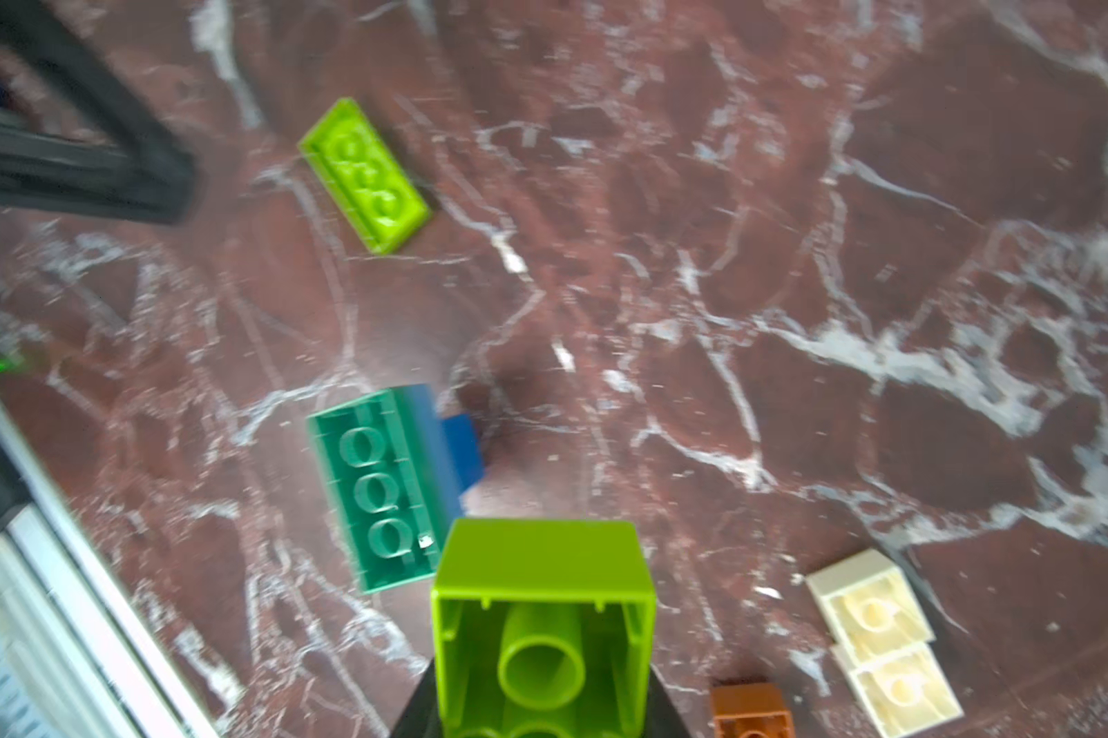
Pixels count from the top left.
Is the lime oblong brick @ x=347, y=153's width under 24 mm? Nope
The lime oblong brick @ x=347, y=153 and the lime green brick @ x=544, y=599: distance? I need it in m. 0.239 m
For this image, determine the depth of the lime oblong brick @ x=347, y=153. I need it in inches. 9.1 in
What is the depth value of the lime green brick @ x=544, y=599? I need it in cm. 6.5 cm
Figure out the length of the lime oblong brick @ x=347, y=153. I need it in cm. 6.9 cm
